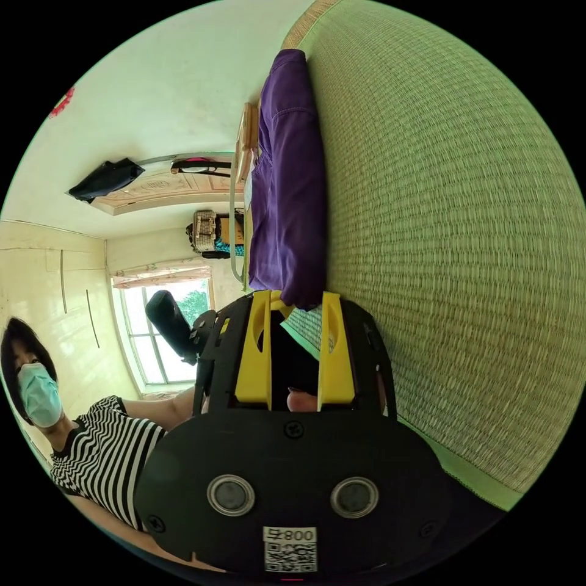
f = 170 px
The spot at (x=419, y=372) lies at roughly 101 mm from the camera.
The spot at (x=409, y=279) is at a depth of 110 mm.
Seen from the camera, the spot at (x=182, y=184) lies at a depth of 1347 mm.
